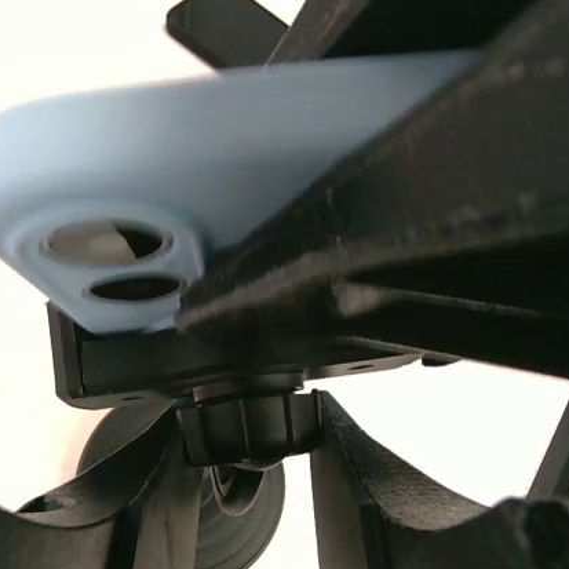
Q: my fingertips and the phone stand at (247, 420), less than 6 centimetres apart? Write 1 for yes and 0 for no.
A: 1
